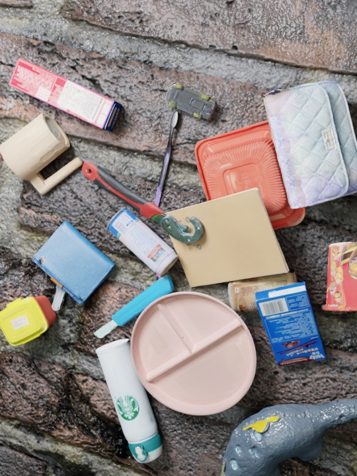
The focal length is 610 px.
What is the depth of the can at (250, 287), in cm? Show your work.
Edge pixels: (228, 292), (297, 281)
Real span across the line of sight ≈ 12.2 cm
Span in the image = √((297 - 228)² + (292 - 281)²) = 70 px
Distance from the camera = focal length · real span / span in the image = 610 · 12.2 / 70 = 106.3 cm
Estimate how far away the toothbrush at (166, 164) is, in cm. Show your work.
Edge pixels: (177, 110), (157, 205)
Real span across the line of sight ≈ 17.6 cm
Span in the image = √((177 - 157)² + (205 - 110)²) = 97 px
Distance from the camera = focal length · real span / span in the image = 610 · 17.6 / 97 = 110.7 cm
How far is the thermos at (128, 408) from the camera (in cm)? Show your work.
Edge pixels: (110, 342), (150, 461)
Real span across the line of sight ≈ 23.5 cm
Span in the image = √((150 - 110)² + (461 - 342)²) = 126 px
Distance from the camera = focal length · real span / span in the image = 610 · 23.5 / 126 = 113.8 cm
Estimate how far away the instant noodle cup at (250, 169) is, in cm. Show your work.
Edge pixels: (244, 127), (275, 229)
Real span across the line of sight ≈ 18.3 cm
Span in the image = √((275 - 244)² + (229 - 127)²) = 107 px
Distance from the camera = focal length · real span / span in the image = 610 · 18.3 / 107 = 104.3 cm
